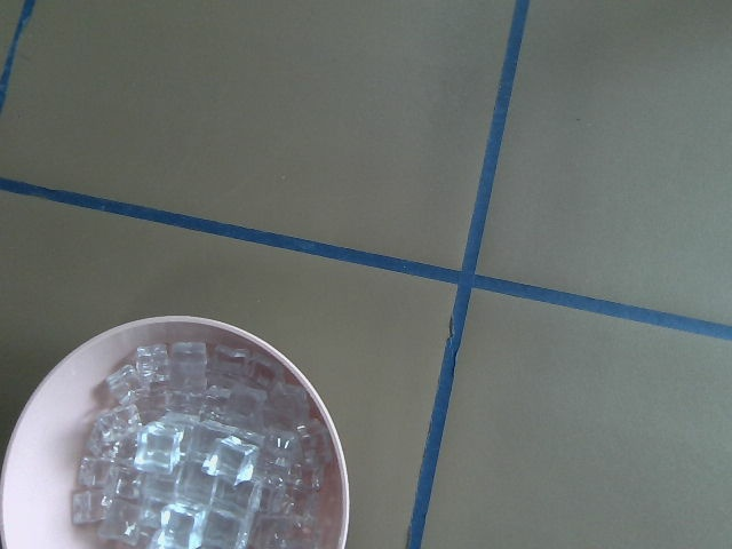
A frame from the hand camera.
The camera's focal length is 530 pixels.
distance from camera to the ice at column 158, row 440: 0.33m
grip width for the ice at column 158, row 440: 0.03m
